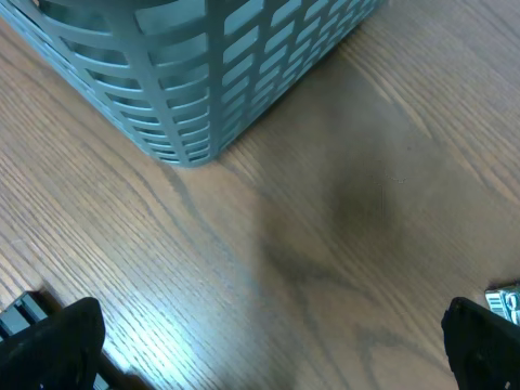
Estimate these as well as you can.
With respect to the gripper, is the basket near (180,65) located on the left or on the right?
left
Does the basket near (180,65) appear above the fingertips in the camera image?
yes
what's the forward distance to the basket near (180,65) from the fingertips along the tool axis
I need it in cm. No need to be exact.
10
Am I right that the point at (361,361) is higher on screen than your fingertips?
no
